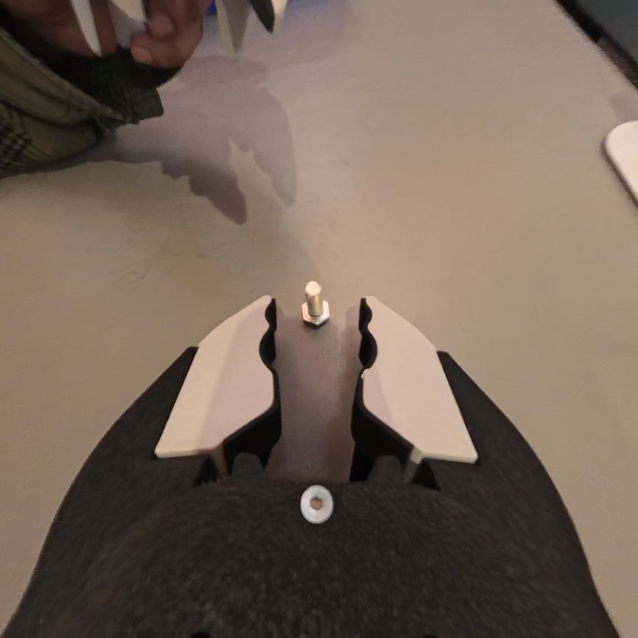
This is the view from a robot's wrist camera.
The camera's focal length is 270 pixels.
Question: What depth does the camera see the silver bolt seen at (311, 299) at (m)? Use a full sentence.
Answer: Relative to the camera, the silver bolt seen at (311, 299) sits at a depth of 0.141 m.

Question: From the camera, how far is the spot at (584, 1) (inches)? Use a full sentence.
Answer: The distance from the camera to the spot at (584, 1) is 10.5 in.

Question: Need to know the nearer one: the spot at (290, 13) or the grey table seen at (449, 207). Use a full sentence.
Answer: From the camera's viewpoint, the closer of the spot at (290, 13) and the grey table seen at (449, 207) is the grey table seen at (449, 207).

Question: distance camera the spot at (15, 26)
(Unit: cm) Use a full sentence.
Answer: Looking through the camera, the spot at (15, 26) is about 14.7 cm away.

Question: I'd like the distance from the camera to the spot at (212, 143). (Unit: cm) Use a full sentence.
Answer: Seen from the camera, the spot at (212, 143) lies at a depth of 22.6 cm.

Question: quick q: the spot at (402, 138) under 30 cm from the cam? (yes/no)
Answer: yes

